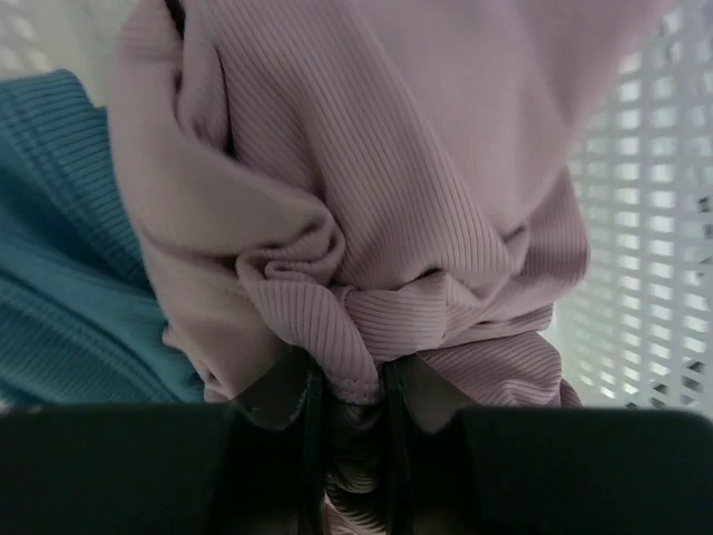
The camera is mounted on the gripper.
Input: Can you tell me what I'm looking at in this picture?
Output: A dark gripper is pinching a dusty pink ribbed fabric, with a teal fabric beside it and a white perforated basket around them.
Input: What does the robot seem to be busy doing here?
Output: Picking up clothing
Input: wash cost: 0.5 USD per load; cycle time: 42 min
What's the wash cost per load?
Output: 0.5 USD
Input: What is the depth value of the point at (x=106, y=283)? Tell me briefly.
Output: Around 192 millimeters.
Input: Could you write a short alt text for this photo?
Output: Close-up of a gripper holding pink ribbed fabric in a white laundry basket next to teal fabric.
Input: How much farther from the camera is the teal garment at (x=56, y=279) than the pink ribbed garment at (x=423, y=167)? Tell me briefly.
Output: Just about 39 millimeters.
